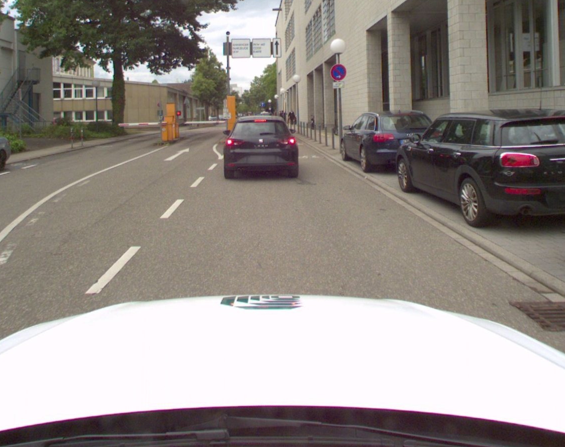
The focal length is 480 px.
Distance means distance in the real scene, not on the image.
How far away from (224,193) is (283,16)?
217ft

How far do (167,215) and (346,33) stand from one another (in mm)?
19489

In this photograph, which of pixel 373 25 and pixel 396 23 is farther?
pixel 373 25

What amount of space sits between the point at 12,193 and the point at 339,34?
67.3ft

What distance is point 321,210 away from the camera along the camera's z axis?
7.78m

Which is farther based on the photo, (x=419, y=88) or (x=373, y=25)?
(x=419, y=88)

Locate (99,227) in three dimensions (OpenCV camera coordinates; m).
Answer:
(-2.53, 0.05, 6.70)

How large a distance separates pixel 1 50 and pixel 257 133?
2937 centimetres

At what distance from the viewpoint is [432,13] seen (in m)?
16.5

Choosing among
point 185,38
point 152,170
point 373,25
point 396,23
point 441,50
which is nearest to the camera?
point 152,170

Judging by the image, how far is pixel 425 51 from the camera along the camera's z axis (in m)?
21.5

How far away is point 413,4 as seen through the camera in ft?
48.5

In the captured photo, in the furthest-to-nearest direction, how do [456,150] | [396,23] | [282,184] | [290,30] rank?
[290,30] > [396,23] > [282,184] > [456,150]

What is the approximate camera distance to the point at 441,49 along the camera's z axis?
19651mm

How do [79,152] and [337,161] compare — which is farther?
[79,152]

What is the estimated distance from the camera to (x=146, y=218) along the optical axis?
7233 millimetres

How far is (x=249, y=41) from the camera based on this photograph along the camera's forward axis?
25.2 metres

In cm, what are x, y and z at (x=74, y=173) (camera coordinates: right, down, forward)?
(-571, -131, 1301)

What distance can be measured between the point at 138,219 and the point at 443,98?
1519 centimetres

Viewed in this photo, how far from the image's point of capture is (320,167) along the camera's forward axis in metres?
13.3

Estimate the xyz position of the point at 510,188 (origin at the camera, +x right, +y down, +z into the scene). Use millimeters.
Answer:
(2641, -424, 5860)

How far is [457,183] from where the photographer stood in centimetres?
675

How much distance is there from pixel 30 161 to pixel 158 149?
5.38 m
